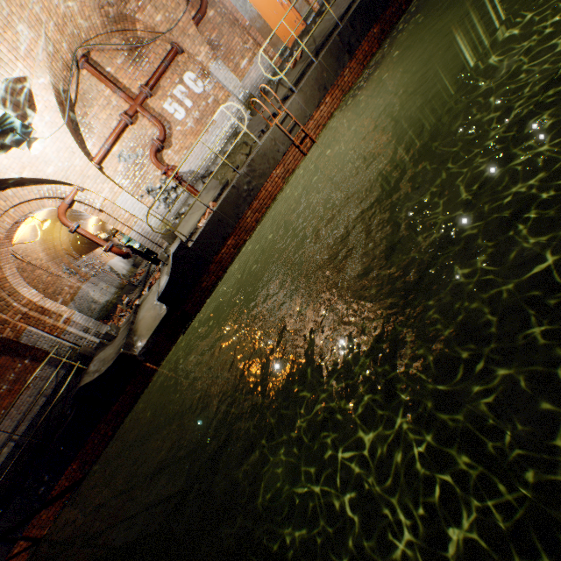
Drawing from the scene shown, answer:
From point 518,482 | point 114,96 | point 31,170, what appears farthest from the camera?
point 114,96

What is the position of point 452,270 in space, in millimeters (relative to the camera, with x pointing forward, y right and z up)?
(7191, 4416, 258)

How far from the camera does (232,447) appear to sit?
9055 mm

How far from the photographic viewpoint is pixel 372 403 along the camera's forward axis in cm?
689

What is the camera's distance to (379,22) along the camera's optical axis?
814 cm

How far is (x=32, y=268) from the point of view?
1196 centimetres

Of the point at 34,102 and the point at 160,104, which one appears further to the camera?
the point at 160,104

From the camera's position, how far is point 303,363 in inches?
349

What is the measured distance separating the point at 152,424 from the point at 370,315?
722 cm

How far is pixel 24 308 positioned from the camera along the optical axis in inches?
330

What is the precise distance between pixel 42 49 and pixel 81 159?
2.44m

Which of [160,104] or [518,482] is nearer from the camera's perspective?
[518,482]

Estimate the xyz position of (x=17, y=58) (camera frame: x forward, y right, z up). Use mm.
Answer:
(5473, -5122, 4335)

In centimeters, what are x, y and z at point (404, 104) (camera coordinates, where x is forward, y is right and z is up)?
(904, 400, 566)

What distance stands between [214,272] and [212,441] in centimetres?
567

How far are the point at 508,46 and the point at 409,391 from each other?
38.4 ft

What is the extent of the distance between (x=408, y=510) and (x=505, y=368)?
128 inches

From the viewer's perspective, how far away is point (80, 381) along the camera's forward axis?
7996 millimetres

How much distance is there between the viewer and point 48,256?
12.6 m

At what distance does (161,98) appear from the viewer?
851 centimetres

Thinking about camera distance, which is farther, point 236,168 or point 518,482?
point 236,168

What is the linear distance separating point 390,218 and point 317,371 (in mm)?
5430

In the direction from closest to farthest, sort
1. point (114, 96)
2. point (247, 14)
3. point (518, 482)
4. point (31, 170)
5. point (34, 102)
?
point (518, 482)
point (34, 102)
point (31, 170)
point (114, 96)
point (247, 14)
